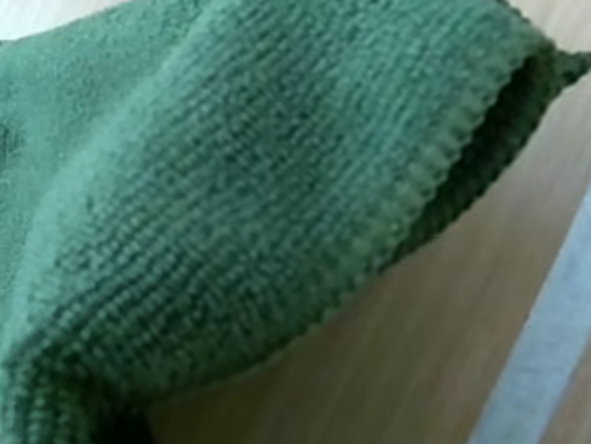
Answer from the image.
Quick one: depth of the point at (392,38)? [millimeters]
That's 95 millimeters.

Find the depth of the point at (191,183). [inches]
Its depth is about 3.5 inches.

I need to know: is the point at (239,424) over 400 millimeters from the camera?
No

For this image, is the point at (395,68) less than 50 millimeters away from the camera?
No

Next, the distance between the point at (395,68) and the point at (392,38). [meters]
Best guess: 0.004 meters.

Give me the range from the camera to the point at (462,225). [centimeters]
18.7 centimeters, roughly.

